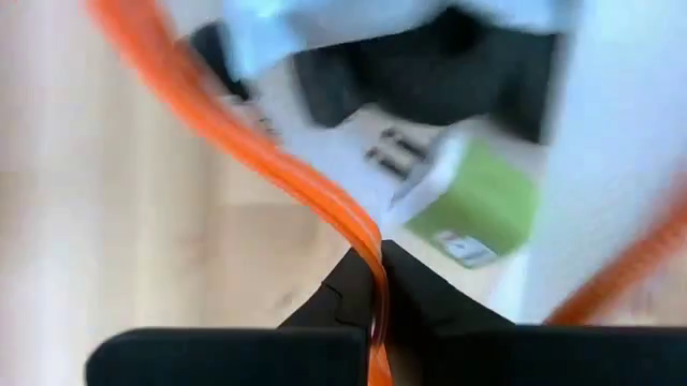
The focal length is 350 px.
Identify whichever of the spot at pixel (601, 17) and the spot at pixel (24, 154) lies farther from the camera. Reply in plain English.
The spot at pixel (601, 17) lies farther out.

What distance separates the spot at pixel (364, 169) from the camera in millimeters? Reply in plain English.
Roughly 180 mm from the viewpoint.

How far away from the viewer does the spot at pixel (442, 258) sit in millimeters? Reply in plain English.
Roughly 194 mm.

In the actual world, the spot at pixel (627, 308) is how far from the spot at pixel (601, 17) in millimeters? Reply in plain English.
Just about 176 mm.

